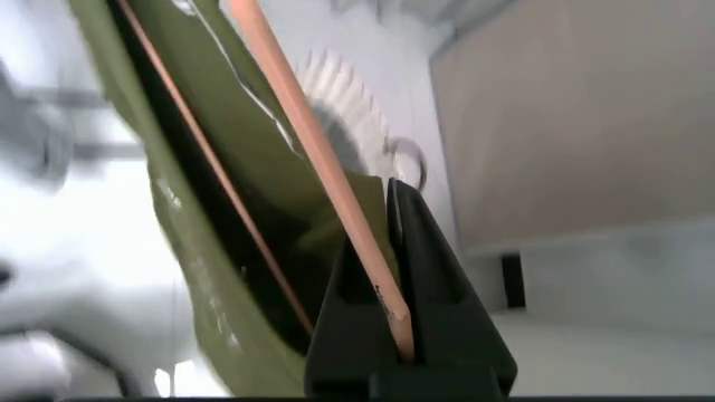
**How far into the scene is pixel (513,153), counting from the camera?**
118.9 cm

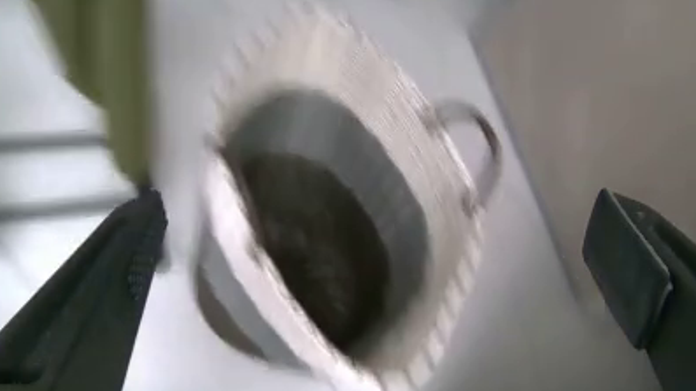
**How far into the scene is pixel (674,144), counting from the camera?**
110.1 cm

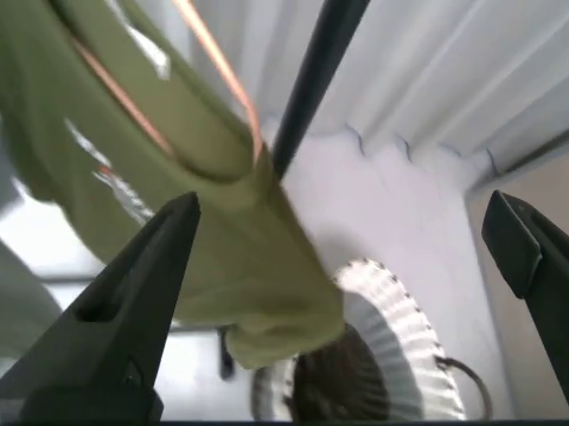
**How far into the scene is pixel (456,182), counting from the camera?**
148.1 cm

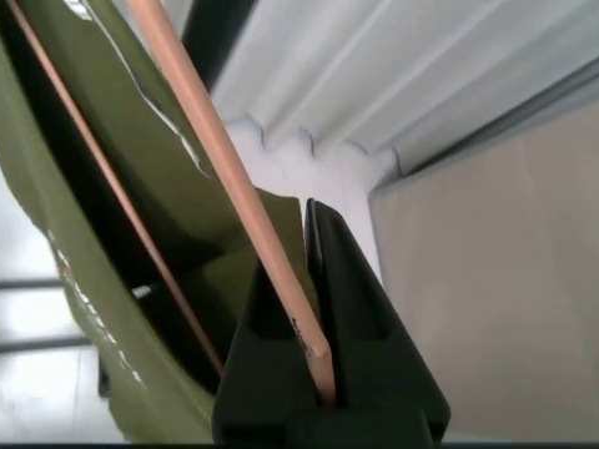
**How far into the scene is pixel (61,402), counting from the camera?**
88.8 cm

